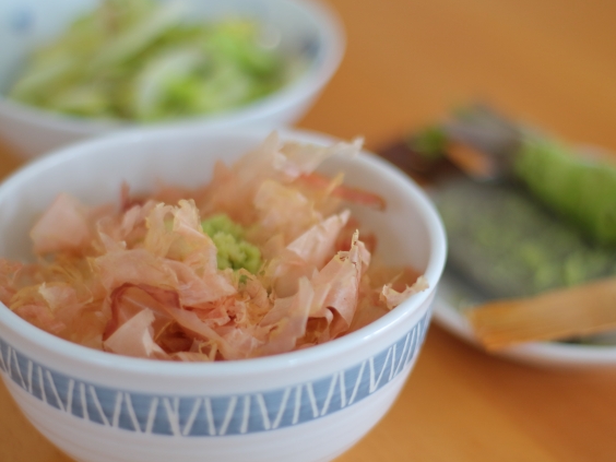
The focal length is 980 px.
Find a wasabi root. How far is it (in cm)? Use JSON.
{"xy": [597, 196], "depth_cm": 34.3}
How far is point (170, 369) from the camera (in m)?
0.212
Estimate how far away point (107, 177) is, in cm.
27.5
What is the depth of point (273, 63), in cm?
40.7
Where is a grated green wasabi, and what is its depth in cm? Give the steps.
Pixel: (232, 245)
Opposite edges: (209, 217), (256, 272)
Span in pixels = √((256 - 209)² + (272 - 217)²) = 72 px
Real span ≈ 1.8 cm
Distance from the camera = focal length · real span / span in pixels = 980 · 1.8 / 72 = 24.5 cm
